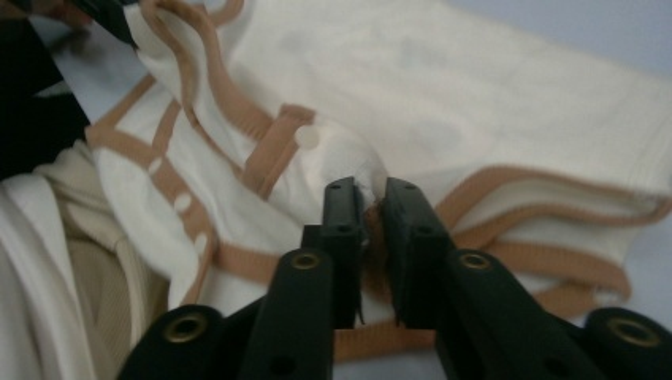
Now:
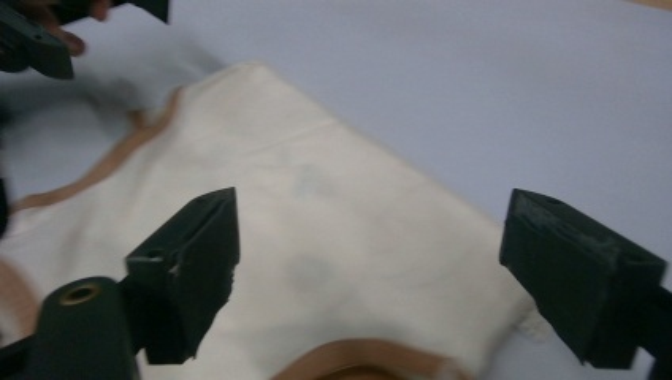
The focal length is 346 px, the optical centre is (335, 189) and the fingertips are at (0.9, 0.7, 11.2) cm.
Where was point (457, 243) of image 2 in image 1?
[603, 94]
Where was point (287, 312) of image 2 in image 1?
[422, 168]
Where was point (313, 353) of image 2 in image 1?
[465, 185]
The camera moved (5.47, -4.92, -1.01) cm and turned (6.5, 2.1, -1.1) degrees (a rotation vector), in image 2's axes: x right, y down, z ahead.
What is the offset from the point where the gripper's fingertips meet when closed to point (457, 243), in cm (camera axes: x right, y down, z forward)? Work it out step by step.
Match in image 1: (603, 94)
Lens distortion: small
Without the rotation = (603, 94) rotated by (-6.5, -2.1, 1.1) degrees = (579, 142)
Shift in x = 579 − 457 = 122 px
Pixels from centre = 579 − 335 = 244 px
Depth = (focal length × move right − pixels from centre × move ahead) ÷ shift = (346 × 5.47 − 244 × (-1.01)) ÷ 122 = (1892.62 − (-246.44)) ÷ 122 = 2139.06 ÷ 122 = 17.5 cm
Right of the camera = (x − centre x) × depth ÷ focal length = (457 − 335) × 17.5 ÷ 346 = 6.2 cm
Down from the camera = (y − centre y) × depth ÷ focal length = (243 − 189) × 17.5 ÷ 346 = 2.7 cm
Offset = (right, down, depth) − fingertips = (6.2, 2.7, 17.5) − (0.9, 0.7, 11.2) = (5.3, 2.0, 6.3) cm
Between the fingers? no
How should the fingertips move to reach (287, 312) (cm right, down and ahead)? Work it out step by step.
Match in image 1: (422, 168)
Lens distortion: small
Without the rotation = (422, 168) rotated by (-6.5, -2.1, 1.1) degrees = (409, 209)
Shift in x = 409 − 287 = 122 px
Pixels from centre = 409 − 335 = 74 px
Depth = (focal length × move right − pixels from centre × move ahead) ÷ shift = (346 × 5.47 − 74 × (-1.01)) ÷ 122 = (1892.62 − (-74.74)) ÷ 122 = 1967.36 ÷ 122 = 16.1 cm
Right of the camera = (x − centre x) × depth ÷ focal length = (287 − 335) × 16.1 ÷ 346 = -2.2 cm
Down from the camera = (y − centre y) × depth ÷ focal length = (312 − 189) × 16.1 ÷ 346 = 5.7 cm
Offset = (right, down, depth) − fingertips = (-2.2, 5.7, 16.1) − (0.9, 0.7, 11.2) = (-3.1, 5.0, 4.9) cm
Between the fingers? no
